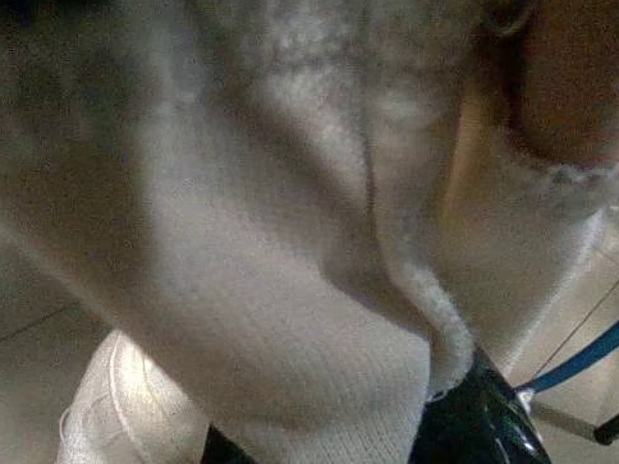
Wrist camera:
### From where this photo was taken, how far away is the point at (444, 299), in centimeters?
Close to 6.0 cm.

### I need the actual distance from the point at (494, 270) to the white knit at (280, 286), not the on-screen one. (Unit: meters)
approx 0.027 m

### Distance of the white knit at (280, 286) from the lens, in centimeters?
I'd estimate 5.4 cm.

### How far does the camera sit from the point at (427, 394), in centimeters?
The point at (427, 394) sits about 6.2 cm away.

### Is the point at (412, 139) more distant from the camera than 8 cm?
No

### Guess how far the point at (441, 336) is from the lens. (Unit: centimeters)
That's 6.0 cm.

